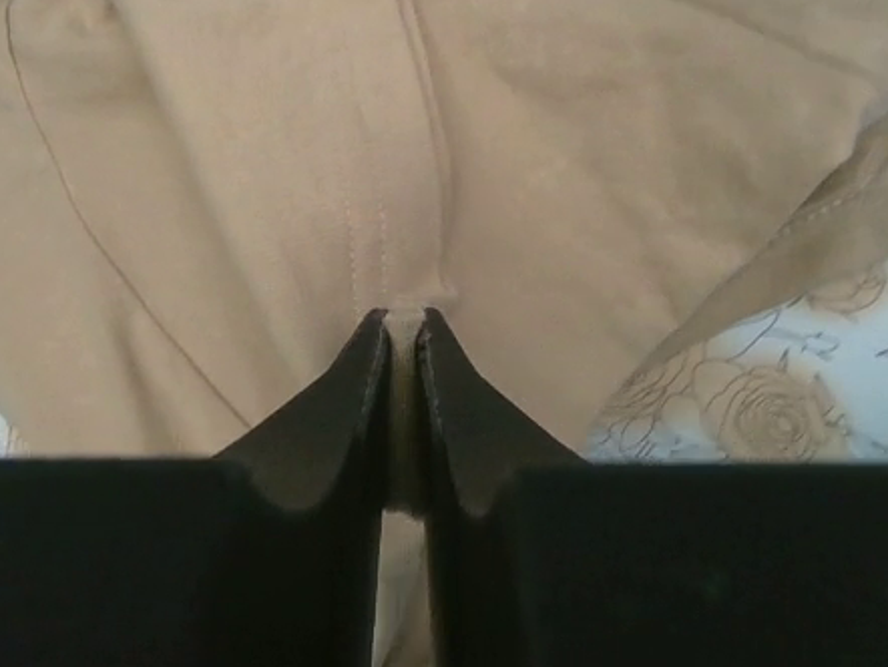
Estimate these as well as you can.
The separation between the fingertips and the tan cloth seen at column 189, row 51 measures 10.5 cm.
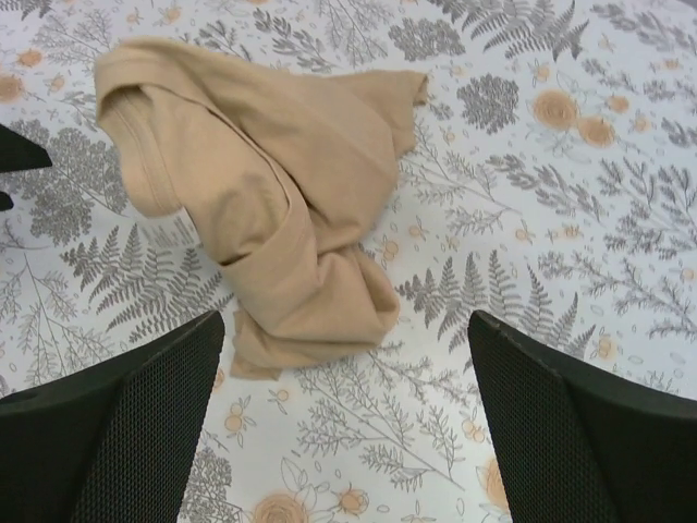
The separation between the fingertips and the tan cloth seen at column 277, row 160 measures 17.5 cm.
